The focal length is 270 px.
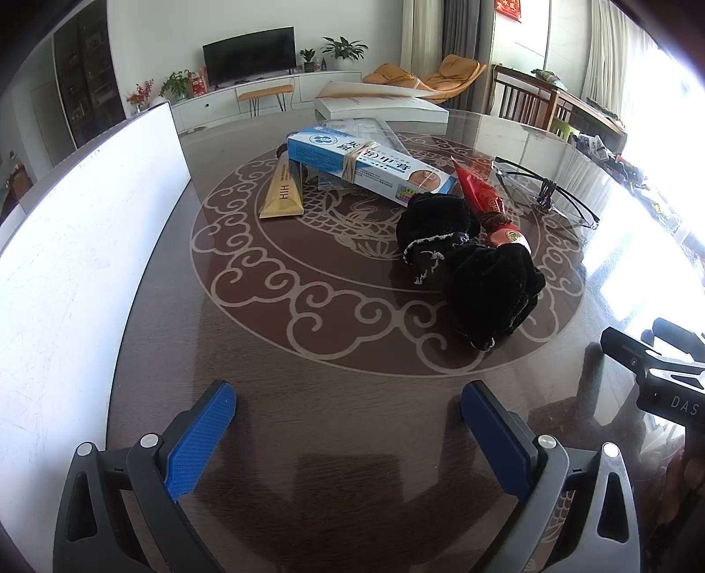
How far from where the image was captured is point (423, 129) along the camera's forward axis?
33.2cm

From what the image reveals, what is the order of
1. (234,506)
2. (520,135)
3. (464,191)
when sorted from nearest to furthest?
(234,506), (464,191), (520,135)

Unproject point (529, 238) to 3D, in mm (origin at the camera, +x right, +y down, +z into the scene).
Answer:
(153, -55, 183)

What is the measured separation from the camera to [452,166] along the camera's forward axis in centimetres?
25.3

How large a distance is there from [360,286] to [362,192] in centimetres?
10.2

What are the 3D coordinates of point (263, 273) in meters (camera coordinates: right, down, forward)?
(-0.050, -0.020, 0.159)

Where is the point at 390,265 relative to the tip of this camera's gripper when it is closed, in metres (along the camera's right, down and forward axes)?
(0.028, -0.059, 0.031)

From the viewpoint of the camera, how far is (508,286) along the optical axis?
101mm

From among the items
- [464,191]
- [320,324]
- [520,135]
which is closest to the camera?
[320,324]

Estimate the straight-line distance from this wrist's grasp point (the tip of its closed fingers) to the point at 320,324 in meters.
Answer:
0.029

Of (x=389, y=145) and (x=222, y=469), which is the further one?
(x=389, y=145)

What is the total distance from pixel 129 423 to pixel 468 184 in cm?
27.2

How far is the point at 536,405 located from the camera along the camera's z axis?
0.350 ft

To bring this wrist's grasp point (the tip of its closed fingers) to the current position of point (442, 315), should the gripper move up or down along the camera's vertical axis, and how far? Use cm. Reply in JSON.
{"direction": "up", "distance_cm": 2.9}

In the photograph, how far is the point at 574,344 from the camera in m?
0.125

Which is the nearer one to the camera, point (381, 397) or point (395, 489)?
point (395, 489)

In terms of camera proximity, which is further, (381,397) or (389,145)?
(389,145)

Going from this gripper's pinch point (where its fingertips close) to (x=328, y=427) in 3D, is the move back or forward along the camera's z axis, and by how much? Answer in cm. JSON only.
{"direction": "back", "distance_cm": 2.3}

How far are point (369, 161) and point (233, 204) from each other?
4.70 inches

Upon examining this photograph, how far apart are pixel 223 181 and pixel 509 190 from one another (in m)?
0.298

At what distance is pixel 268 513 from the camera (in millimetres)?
84

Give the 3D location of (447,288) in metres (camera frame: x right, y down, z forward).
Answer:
(0.048, -0.008, 0.123)

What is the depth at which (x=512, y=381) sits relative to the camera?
116mm

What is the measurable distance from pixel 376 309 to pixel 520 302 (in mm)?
73

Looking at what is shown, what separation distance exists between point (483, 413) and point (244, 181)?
10.40 inches

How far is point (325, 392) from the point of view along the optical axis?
11.7cm

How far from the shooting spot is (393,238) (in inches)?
6.95
